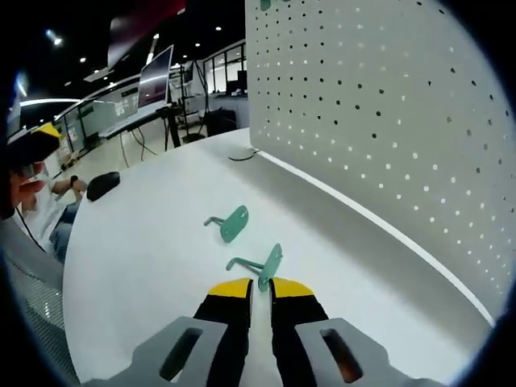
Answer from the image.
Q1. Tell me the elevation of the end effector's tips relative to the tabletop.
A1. 1.6 centimetres

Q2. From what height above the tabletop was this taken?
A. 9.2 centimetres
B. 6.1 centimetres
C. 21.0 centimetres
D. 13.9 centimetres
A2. D

